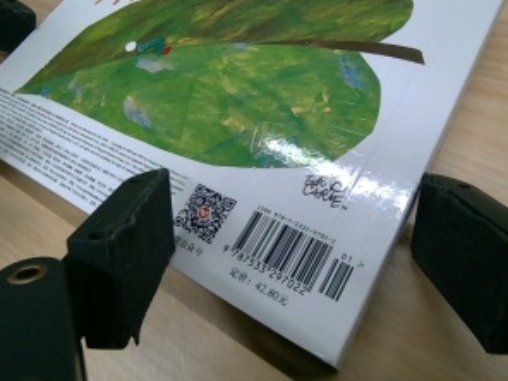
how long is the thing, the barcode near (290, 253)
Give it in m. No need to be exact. That's around 0.02 m.
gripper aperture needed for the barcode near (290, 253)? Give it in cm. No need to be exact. 1 cm
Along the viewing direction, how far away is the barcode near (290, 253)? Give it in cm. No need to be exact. Maybe 9 cm.
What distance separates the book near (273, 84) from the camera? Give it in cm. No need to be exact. Close to 11 cm.
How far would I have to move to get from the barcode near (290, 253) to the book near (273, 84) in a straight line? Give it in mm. About 53 mm apart.
